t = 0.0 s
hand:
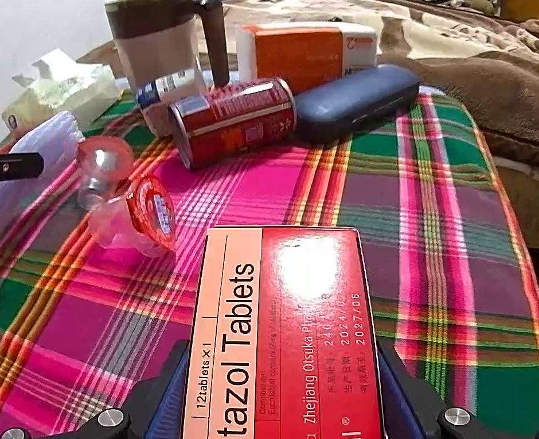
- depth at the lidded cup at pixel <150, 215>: 17.4 centimetres
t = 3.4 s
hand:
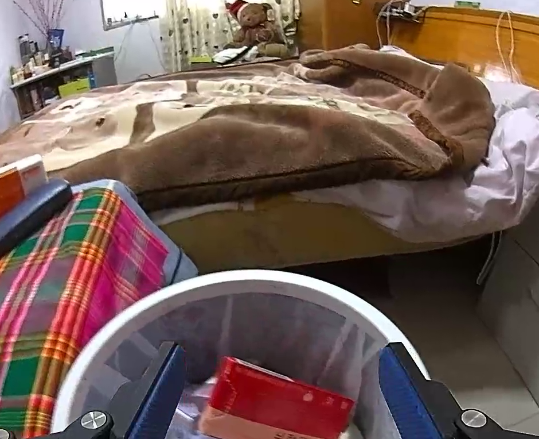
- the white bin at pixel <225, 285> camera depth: 27.5 centimetres
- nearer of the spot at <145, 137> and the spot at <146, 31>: the spot at <145, 137>
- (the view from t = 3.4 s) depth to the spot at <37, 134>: 108.1 centimetres
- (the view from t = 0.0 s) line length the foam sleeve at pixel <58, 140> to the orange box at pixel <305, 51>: 22.5 centimetres
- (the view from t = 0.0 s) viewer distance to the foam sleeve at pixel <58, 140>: 22.0 centimetres
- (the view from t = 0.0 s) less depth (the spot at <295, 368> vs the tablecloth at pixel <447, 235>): the spot at <295, 368>
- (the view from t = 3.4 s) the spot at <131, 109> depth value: 98.8 centimetres
